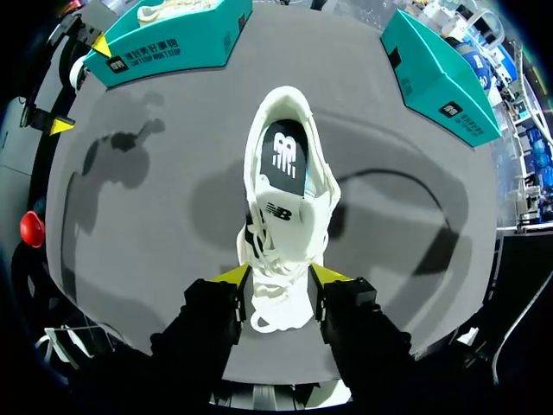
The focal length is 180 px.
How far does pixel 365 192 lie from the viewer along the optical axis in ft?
0.898

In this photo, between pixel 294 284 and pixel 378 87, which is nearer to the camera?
pixel 294 284

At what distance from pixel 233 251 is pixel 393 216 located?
0.269 m

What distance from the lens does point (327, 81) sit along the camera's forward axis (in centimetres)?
29.2

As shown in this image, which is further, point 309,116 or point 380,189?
point 380,189

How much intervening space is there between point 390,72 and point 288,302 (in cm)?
53.5

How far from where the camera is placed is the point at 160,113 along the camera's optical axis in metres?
0.263

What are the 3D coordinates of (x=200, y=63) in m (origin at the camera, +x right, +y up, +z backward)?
(-0.155, 0.269, -0.263)

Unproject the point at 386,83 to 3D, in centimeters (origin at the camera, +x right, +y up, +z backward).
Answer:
(25.1, 26.9, -30.6)

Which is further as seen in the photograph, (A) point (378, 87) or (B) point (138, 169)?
(A) point (378, 87)

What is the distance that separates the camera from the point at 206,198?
25.5 cm

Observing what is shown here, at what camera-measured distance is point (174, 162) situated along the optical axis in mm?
257

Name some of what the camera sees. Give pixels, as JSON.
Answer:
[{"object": "tongue", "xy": [289, 212]}]

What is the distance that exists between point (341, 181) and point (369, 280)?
0.571 feet

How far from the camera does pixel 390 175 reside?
0.921 ft

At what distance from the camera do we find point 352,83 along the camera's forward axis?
29.7cm

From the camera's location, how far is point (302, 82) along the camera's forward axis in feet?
0.943

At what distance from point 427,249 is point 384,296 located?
0.135 meters
